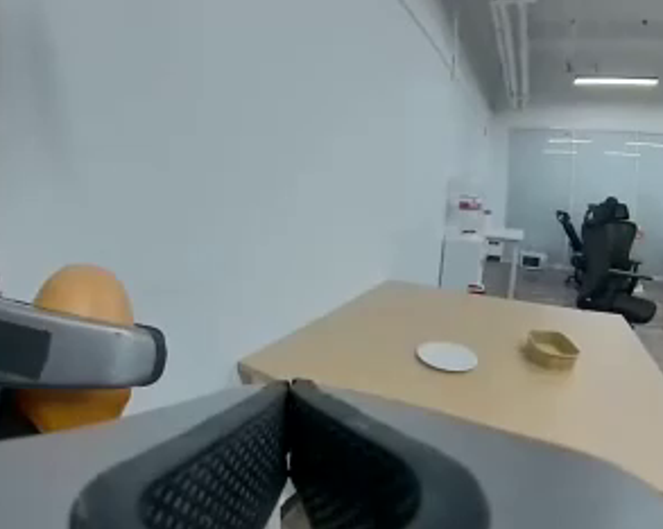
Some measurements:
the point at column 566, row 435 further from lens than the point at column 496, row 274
No
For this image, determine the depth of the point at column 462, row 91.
275.4 centimeters
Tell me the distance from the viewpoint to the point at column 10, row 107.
29.9 centimeters
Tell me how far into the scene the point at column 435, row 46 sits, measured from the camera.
190.8 centimeters
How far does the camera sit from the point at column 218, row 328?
71.9 centimeters
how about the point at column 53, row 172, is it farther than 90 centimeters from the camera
No
